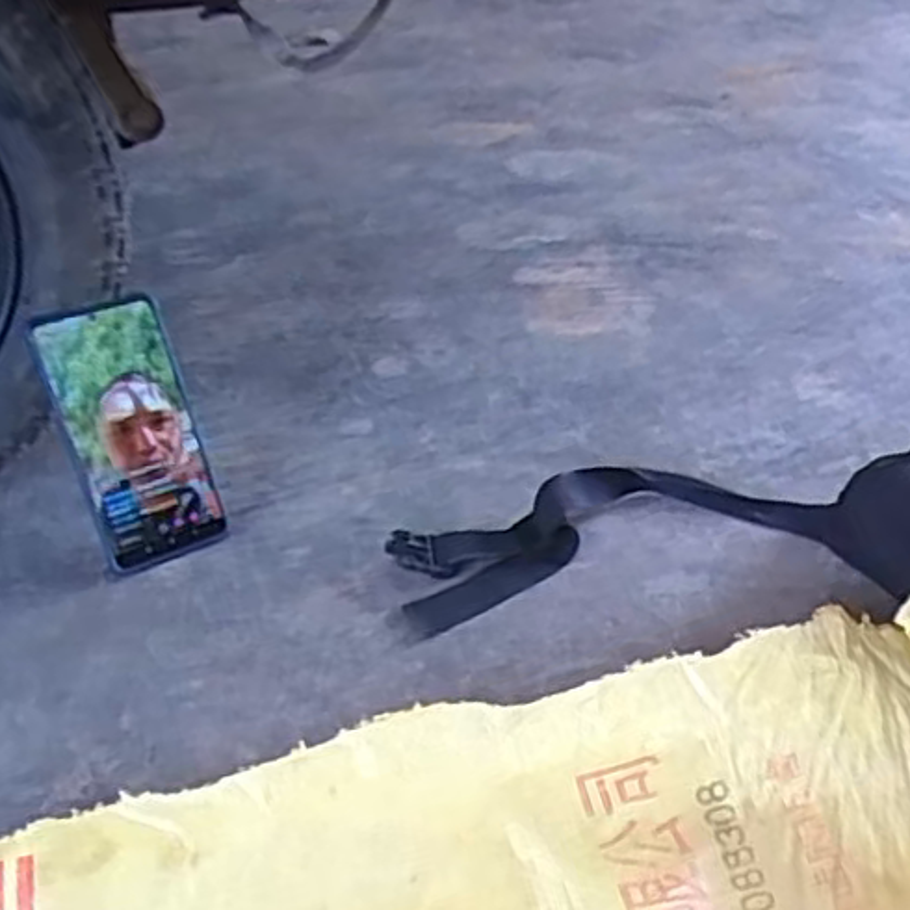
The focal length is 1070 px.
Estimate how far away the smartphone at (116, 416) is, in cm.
70.3
